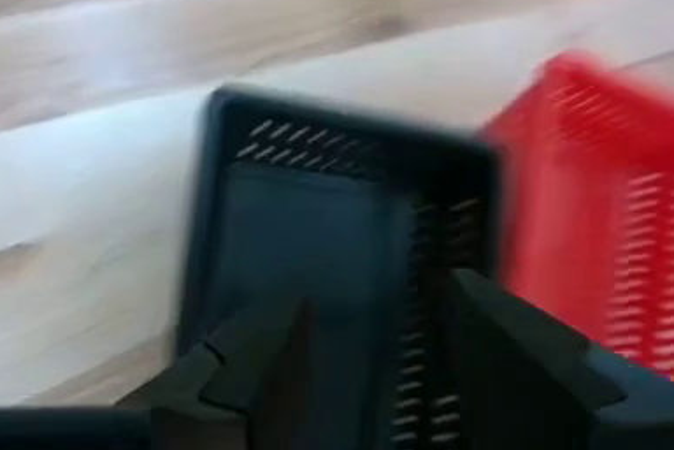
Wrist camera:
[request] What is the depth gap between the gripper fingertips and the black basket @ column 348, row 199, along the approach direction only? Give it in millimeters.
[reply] Around 141 mm to go.
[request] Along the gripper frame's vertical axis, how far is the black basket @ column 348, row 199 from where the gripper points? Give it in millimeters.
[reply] Move the gripper 31 mm down.
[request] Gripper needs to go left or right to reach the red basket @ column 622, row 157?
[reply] Right!
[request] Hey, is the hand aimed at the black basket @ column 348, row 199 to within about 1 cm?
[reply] no
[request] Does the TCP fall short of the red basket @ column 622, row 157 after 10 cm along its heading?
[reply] yes
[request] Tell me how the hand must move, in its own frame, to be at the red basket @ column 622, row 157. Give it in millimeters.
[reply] The gripper should go 145 mm right, 26 mm down and 190 mm forward.
